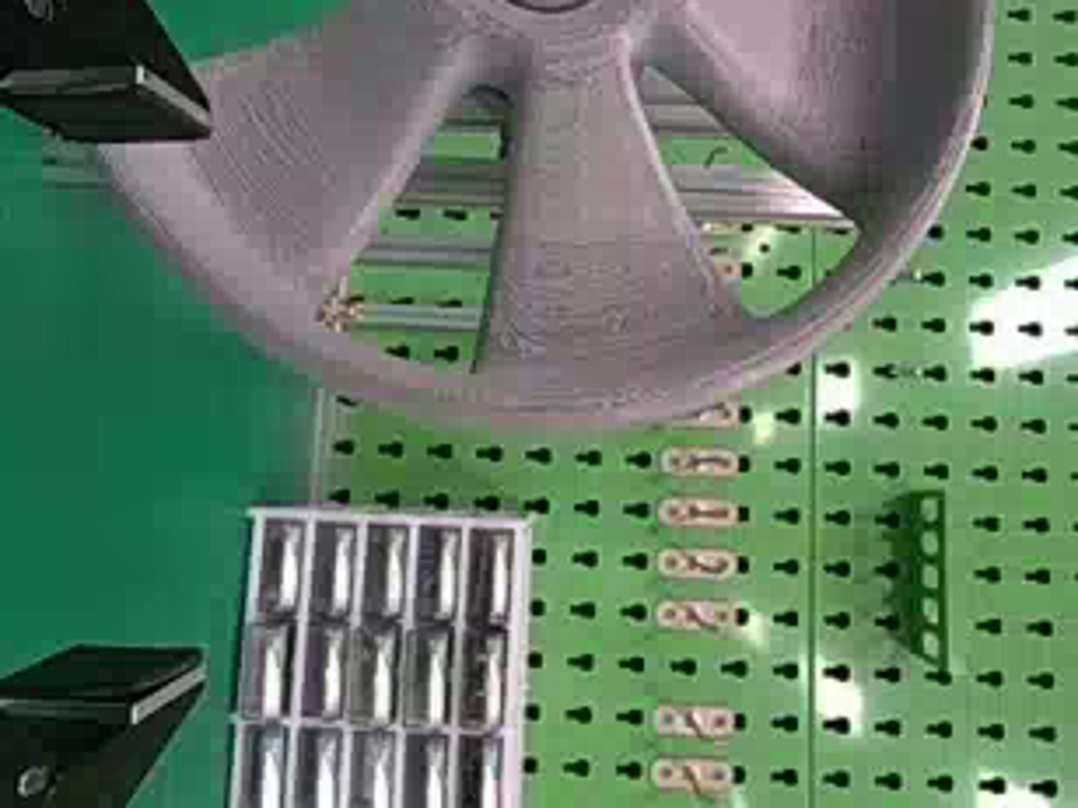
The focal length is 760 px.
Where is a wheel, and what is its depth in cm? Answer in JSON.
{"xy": [831, 57], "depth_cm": 24.8}
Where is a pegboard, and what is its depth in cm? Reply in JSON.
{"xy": [1058, 390], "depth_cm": 76.3}
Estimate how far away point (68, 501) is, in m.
0.400
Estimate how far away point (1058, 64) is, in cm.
80.5
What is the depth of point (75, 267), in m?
0.396
